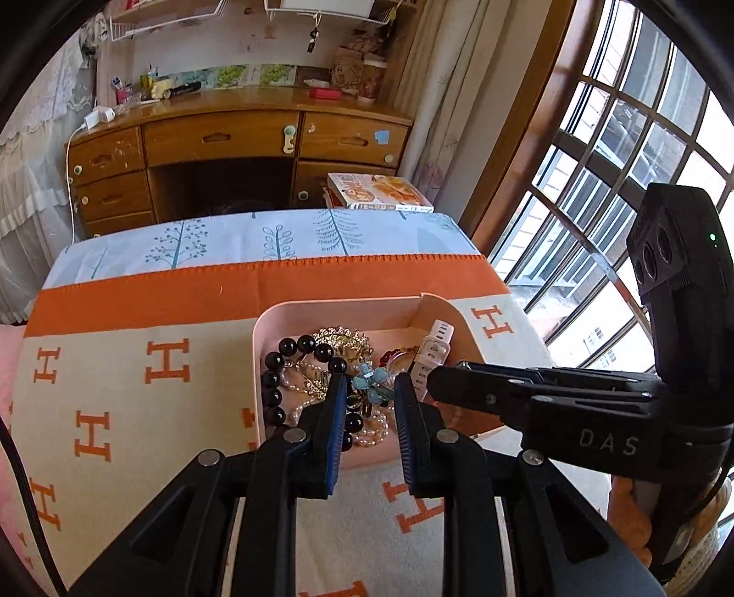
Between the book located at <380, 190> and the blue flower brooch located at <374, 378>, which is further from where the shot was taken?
The book.
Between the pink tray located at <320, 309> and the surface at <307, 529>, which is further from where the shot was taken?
The pink tray located at <320, 309>.
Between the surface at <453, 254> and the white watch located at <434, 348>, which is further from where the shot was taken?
The surface at <453, 254>.
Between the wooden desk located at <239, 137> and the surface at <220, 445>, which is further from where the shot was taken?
The wooden desk located at <239, 137>.
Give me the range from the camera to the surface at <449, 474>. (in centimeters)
Approx. 6.4 centimeters.
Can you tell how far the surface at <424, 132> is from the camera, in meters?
Approx. 0.747 meters.
